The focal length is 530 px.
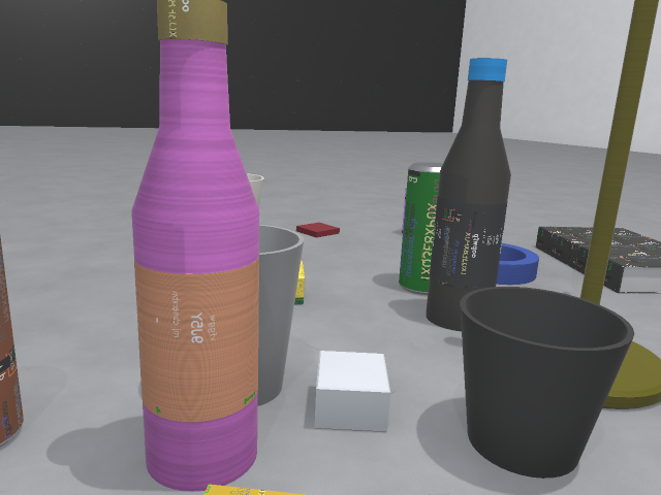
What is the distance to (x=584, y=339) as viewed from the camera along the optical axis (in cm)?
31.5

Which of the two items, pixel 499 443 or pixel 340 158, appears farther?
pixel 340 158

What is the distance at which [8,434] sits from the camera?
28.9 cm

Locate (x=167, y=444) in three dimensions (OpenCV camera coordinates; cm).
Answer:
(-8.0, 9.7, 25.8)

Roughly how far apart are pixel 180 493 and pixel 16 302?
0.318 meters

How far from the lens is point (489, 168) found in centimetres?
43.1

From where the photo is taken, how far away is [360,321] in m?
0.479

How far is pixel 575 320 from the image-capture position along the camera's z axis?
32.0cm

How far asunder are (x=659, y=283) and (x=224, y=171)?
1.815 ft

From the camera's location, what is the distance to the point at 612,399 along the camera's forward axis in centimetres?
35.0

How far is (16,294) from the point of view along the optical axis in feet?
1.654

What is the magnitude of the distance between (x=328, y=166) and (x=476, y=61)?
1.204 metres

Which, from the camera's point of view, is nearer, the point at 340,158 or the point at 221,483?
the point at 221,483

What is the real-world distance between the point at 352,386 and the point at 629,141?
250 millimetres

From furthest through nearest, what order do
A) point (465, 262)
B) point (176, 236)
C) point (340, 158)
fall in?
point (340, 158) → point (465, 262) → point (176, 236)

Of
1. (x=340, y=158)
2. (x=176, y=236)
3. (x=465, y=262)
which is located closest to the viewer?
(x=176, y=236)

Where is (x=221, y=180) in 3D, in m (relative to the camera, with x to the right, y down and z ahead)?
(-0.048, -0.030, 0.234)

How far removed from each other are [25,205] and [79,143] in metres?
1.191

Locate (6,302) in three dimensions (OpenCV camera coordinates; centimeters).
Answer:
(-17.4, 3.0, 28.2)

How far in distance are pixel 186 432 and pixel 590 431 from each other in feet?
0.693

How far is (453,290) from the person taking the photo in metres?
0.460

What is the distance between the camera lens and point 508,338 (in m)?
0.261
